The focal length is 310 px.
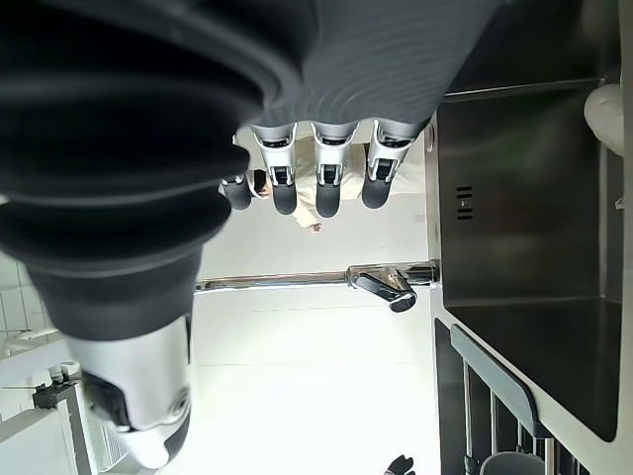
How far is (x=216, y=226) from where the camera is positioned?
5.8 cm

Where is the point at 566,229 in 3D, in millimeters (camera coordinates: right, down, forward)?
(319, -31, 374)

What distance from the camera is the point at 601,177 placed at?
0.358 m

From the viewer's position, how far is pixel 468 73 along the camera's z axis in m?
0.329

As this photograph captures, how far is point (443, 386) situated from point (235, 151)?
1.754ft

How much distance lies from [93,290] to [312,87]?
6.5 centimetres

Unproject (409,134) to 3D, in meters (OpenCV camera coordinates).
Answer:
(0.043, -0.048, 0.124)

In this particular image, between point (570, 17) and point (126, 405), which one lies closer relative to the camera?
point (126, 405)

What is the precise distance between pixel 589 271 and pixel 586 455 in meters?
0.305

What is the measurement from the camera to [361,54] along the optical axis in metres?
0.067

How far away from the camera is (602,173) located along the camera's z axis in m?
0.357

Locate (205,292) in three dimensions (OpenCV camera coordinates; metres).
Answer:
(-0.153, 0.061, 0.496)

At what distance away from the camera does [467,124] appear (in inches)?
14.88

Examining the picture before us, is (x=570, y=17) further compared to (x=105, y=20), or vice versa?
(x=570, y=17)

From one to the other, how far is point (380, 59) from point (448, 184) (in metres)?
0.368

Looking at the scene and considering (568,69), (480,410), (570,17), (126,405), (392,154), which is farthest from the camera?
(480,410)

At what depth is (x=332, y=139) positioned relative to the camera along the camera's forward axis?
13.8 centimetres

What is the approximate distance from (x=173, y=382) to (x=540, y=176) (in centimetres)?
45.4

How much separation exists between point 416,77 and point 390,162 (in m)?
0.080

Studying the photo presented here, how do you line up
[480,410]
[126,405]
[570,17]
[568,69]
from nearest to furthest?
[126,405], [570,17], [568,69], [480,410]

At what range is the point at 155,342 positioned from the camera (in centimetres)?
5.6

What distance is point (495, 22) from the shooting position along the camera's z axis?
23.8 centimetres

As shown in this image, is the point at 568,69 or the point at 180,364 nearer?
the point at 180,364
